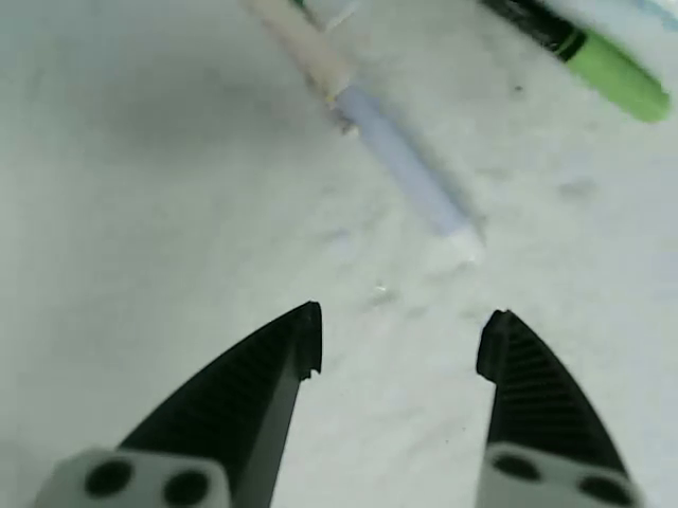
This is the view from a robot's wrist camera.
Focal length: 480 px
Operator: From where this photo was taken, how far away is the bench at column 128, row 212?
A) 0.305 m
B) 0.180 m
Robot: B
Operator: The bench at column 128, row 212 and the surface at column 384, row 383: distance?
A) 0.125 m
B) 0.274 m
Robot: A
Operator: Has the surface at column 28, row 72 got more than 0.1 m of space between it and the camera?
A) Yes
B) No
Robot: A
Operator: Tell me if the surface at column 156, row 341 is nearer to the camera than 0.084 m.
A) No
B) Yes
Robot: A
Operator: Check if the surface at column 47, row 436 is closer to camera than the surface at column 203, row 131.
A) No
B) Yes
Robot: A
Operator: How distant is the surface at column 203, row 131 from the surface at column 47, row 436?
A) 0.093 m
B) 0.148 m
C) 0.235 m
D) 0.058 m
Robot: B
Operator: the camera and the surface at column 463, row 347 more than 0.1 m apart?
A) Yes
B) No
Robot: A
